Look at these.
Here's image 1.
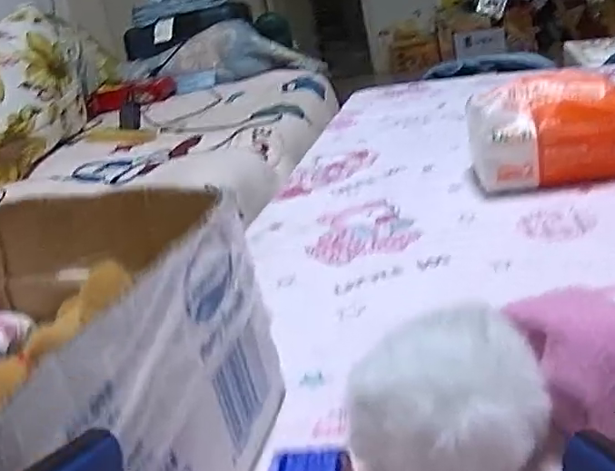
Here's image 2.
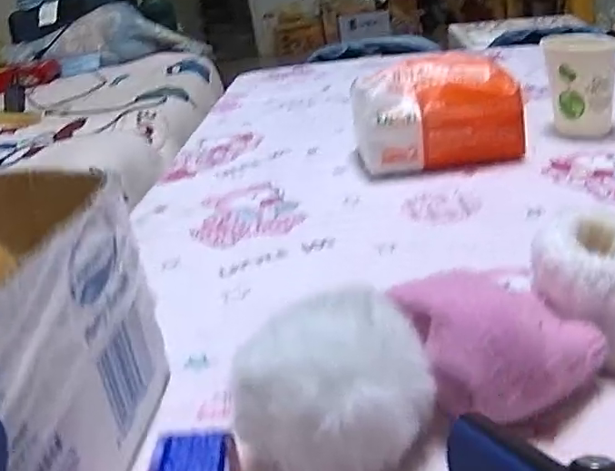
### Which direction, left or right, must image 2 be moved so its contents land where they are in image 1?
right

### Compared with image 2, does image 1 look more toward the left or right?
left

